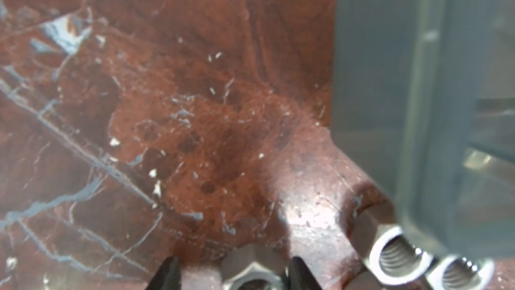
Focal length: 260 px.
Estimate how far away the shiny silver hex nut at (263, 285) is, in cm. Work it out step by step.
True size ~ 2.3 cm
Edges: (221, 288), (286, 284)
Apparent size = sqrt((286 - 221)**2 + (288 - 284)**2) = 65 px
Distance = focal length * true size / apparent size = 260 * 2.3 / 65 = 9.2 cm
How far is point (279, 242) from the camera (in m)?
0.098
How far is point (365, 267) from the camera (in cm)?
10.5
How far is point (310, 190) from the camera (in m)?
0.094
